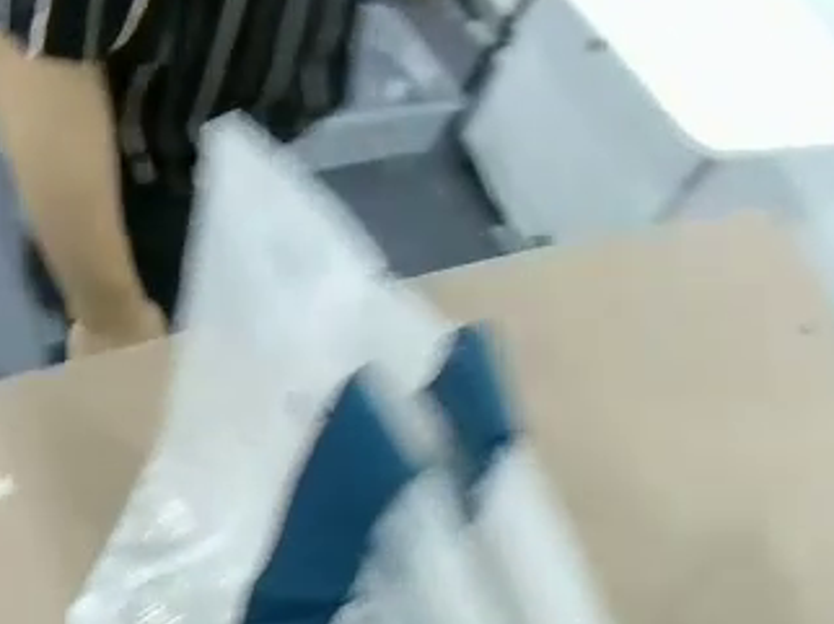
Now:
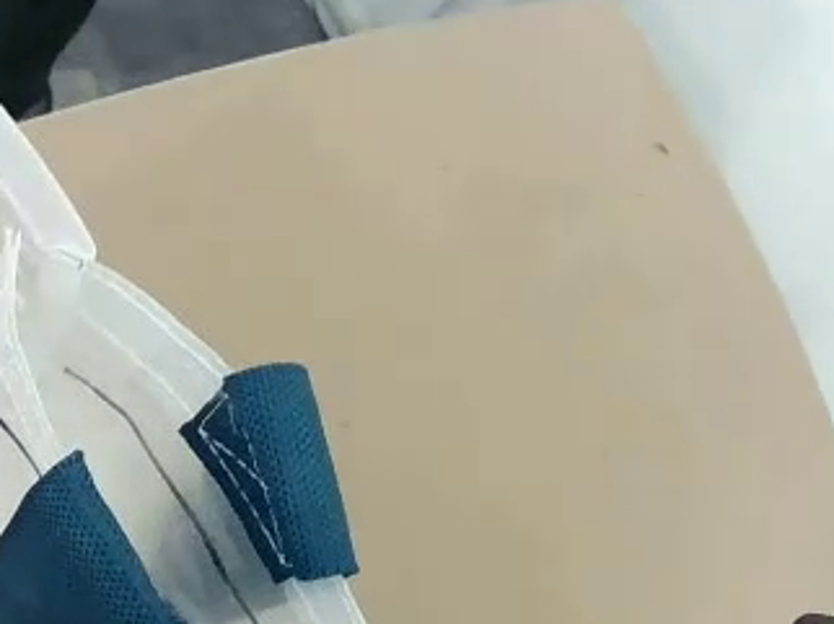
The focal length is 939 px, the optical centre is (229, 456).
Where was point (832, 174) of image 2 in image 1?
out of view
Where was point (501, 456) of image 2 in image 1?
[675, 580]
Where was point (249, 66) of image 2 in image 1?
[457, 272]
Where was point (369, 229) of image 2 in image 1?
[558, 397]
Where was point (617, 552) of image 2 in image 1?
out of view
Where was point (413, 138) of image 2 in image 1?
[591, 328]
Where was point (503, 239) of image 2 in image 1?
[671, 407]
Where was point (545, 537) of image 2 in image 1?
out of view
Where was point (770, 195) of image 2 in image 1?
out of view
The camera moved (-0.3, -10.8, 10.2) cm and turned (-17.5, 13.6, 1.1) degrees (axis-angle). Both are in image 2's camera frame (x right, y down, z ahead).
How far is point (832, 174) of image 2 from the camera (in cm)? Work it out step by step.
Match in image 1: out of view, so can't triangulate
Estimated depth ≈ 111.3 cm
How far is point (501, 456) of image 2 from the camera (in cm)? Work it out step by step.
Match in image 1: (675, 580)
Lens distortion: too large to triangulate
Estimated depth ≈ 52.5 cm
